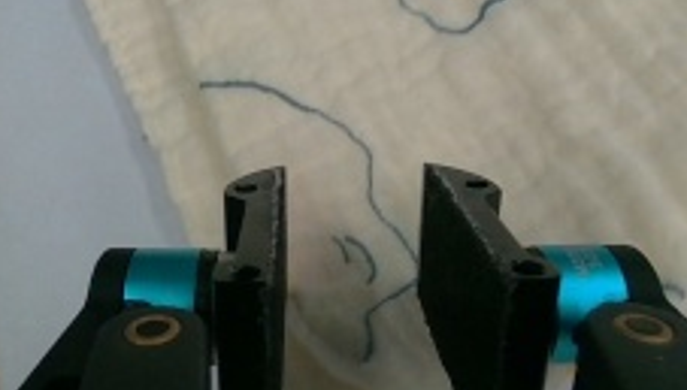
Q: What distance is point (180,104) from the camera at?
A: 5.7 in
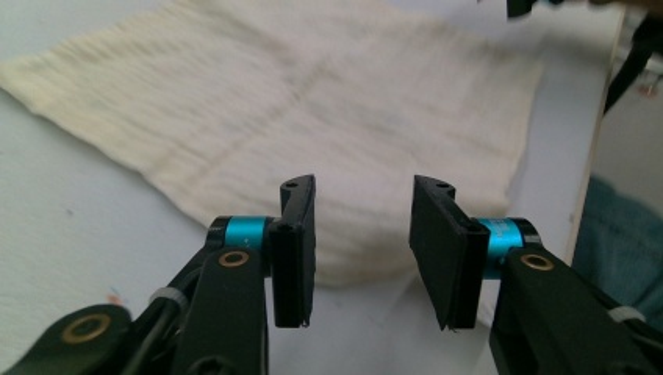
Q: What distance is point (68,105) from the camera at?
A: 7.6 in
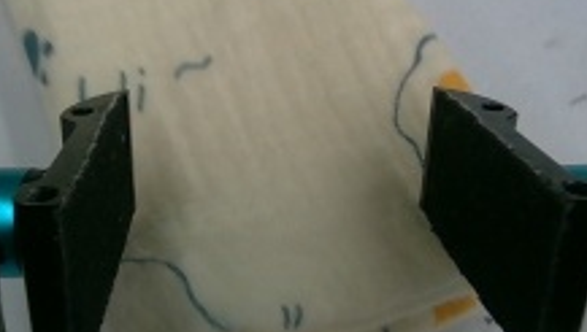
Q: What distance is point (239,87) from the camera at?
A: 4.0 in
